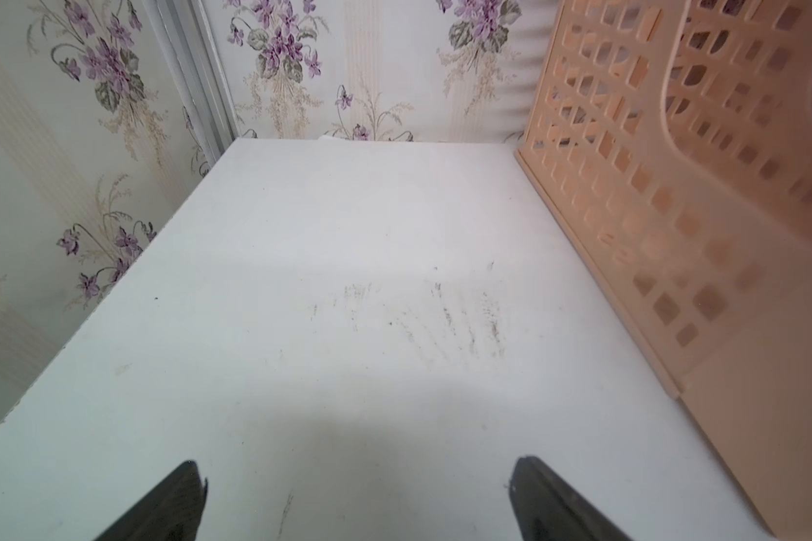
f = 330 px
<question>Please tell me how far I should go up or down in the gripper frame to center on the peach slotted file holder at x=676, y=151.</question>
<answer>up 7.0 centimetres</answer>
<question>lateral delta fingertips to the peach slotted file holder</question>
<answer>right 16.8 centimetres</answer>
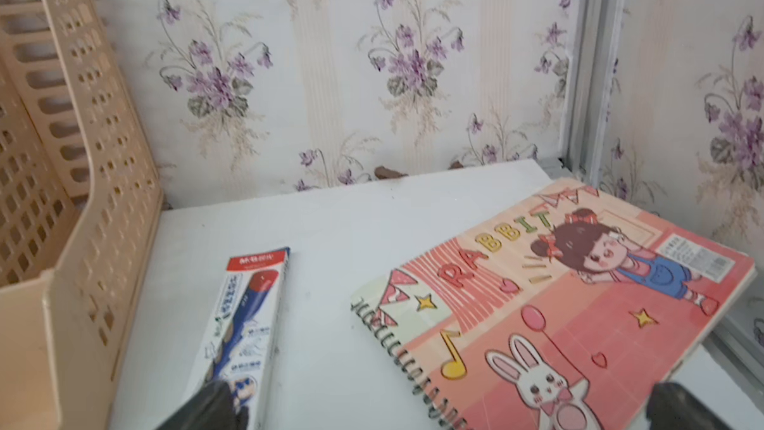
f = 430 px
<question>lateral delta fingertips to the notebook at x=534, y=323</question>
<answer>right 7.0 centimetres</answer>
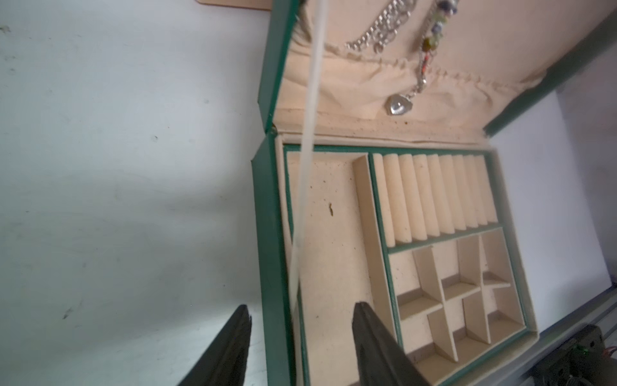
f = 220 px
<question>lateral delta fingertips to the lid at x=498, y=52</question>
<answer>right 12.9 centimetres</answer>
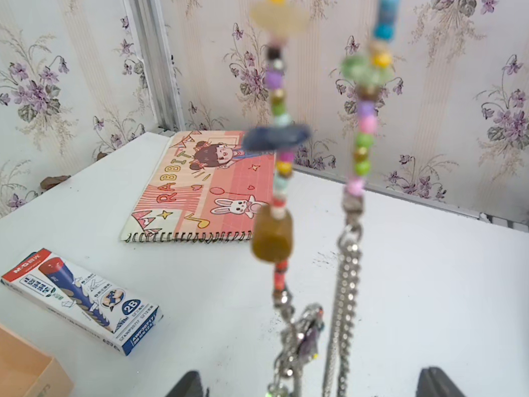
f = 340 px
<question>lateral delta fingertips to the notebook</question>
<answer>left 16.5 centimetres</answer>
